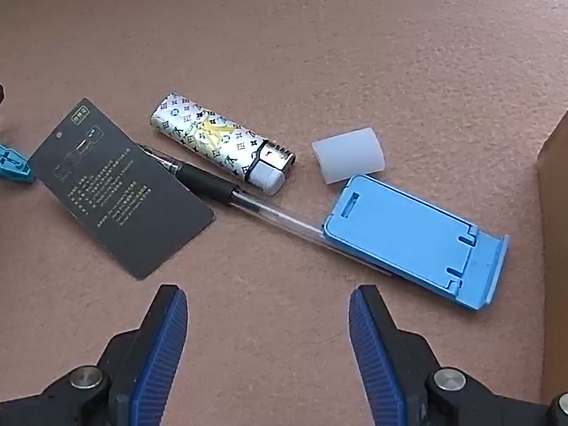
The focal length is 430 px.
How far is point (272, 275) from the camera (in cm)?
18.9
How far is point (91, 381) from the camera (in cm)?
7.3
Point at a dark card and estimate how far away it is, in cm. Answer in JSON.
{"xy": [121, 189], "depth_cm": 20.8}
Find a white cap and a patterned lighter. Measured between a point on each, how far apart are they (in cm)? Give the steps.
White cap: pixel (347, 154), depth ≈ 19.3 cm
Patterned lighter: pixel (223, 143), depth ≈ 20.8 cm
Gap in the image plane ≈ 5.8 cm
Depth gap = 20.8 - 19.3 = 1.5 cm
Straight-line distance = √(gap in the image plane² + depth gap²) = √(5.8² + 1.5²) = 6.0 cm
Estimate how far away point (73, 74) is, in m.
0.269
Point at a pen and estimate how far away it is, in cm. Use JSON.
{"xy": [235, 192], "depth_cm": 20.0}
